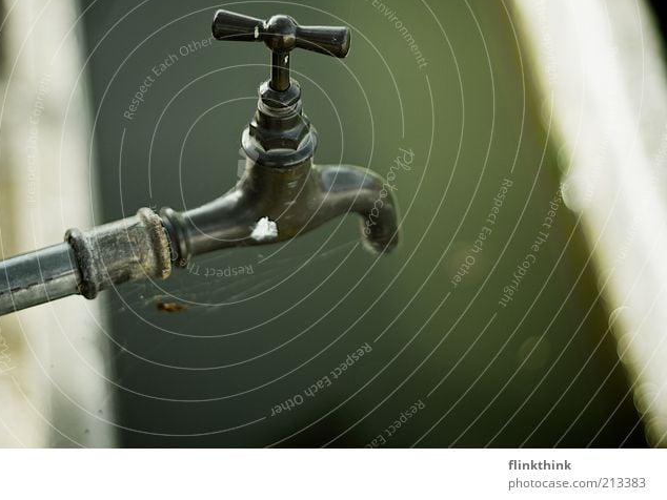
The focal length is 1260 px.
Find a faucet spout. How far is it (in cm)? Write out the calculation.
Pixel: (285, 209)
Edge pixels: (165, 226), (390, 194)
Size in pixels = √((390 - 165)² + (226 - 194)²) = 227 px
Physical size ≈ 10.9 cm
Depth = focal length × physical size / size in pixels = 1260 × 10.9 / 227 = 60.5 cm
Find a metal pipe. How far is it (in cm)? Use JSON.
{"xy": [65, 269], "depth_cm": 56.6}
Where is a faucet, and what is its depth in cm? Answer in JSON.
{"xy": [219, 221], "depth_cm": 59.7}
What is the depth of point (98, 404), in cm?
72.0
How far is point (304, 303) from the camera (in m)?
0.72
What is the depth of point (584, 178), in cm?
68.0
